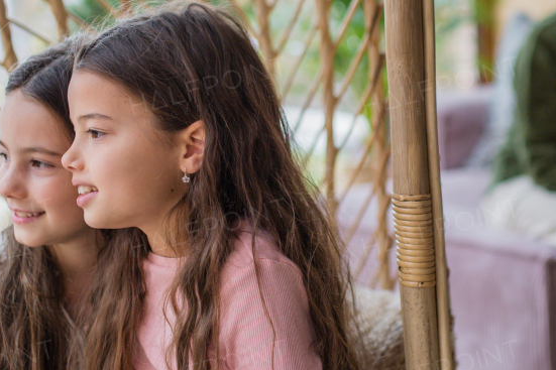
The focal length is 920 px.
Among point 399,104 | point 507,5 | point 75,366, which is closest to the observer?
point 399,104

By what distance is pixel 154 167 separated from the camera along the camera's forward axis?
32.1 inches

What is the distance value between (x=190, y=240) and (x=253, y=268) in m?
0.07

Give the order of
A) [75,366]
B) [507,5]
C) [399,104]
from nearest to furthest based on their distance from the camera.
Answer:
[399,104] → [75,366] → [507,5]

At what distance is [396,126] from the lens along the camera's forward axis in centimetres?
74

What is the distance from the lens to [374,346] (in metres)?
1.00

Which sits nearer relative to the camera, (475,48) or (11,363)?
(11,363)

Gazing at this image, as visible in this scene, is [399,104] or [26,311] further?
[26,311]

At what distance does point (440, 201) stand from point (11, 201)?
404 millimetres

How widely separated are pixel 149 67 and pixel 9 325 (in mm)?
325

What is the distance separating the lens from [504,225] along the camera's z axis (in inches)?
81.5

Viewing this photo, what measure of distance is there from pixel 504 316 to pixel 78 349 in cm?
124

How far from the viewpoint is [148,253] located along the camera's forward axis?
0.90 metres

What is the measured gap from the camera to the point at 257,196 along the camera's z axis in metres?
0.83

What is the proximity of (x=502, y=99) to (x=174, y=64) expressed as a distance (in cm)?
197

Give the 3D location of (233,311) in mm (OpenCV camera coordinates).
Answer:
(-37, 106, 787)

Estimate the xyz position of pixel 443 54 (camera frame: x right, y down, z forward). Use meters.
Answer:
(0.63, -0.50, 3.50)

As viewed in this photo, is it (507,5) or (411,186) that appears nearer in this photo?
(411,186)

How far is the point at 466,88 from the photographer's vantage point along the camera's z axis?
3.72 meters

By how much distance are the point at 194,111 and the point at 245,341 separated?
0.21m

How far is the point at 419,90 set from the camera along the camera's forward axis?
73cm

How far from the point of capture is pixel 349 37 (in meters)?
2.91

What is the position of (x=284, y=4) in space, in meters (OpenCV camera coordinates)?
(0.02, -0.61, 3.15)
